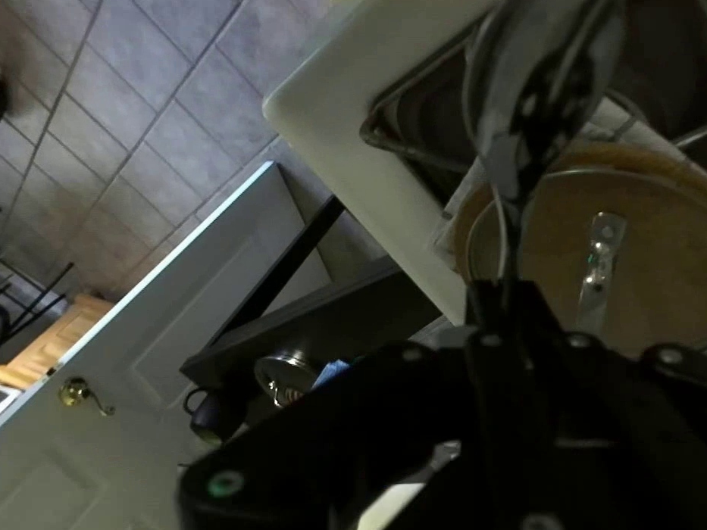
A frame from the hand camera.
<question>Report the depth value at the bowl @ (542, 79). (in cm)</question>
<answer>13.1</answer>
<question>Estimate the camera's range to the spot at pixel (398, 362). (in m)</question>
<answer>0.118</answer>
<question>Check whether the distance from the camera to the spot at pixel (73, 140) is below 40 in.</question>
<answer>No.</answer>
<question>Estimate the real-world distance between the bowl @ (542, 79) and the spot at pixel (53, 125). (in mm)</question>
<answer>2232</answer>
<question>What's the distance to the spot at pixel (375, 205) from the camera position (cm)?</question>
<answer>45.2</answer>
